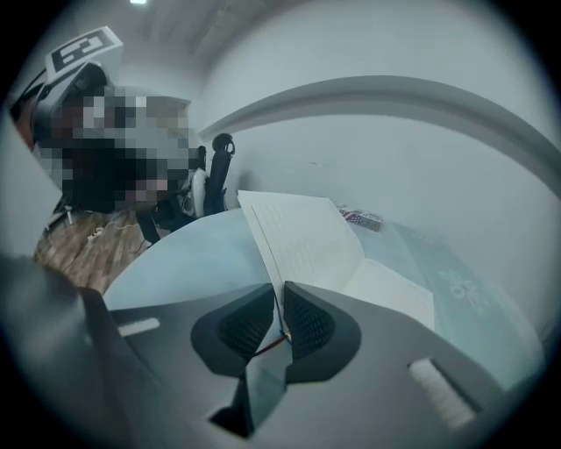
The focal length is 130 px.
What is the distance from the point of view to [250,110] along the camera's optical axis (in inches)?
43.01

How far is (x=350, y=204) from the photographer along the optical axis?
2.461ft

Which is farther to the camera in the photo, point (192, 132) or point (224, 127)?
point (192, 132)

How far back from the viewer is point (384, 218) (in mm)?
628

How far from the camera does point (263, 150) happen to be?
1.15 m

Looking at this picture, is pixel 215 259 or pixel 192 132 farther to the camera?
pixel 192 132

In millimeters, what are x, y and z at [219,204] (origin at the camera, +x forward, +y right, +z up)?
(1076, -529, 139)

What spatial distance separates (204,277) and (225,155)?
107.9 cm

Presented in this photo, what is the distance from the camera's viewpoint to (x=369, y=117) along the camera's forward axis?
567 millimetres

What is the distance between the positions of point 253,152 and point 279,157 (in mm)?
363

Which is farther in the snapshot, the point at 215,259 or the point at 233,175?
the point at 233,175

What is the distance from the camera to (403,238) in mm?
377

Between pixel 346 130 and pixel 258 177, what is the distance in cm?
86.1

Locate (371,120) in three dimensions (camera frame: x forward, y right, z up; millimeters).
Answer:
(566, 521, 580)

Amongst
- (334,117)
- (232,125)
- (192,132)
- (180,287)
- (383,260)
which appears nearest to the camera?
(180,287)

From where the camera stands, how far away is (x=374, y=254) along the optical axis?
260mm

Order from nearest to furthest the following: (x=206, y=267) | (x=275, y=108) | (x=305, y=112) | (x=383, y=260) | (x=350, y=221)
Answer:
(x=206, y=267) → (x=383, y=260) → (x=350, y=221) → (x=305, y=112) → (x=275, y=108)

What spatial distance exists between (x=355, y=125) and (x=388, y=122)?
197 mm

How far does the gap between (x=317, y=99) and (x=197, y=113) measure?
2463mm

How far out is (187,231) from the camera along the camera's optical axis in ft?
0.83

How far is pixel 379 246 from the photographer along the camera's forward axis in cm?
29.7

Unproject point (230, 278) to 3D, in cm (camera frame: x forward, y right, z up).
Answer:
(16.2, -6.7, -7.7)

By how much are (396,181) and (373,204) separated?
181mm
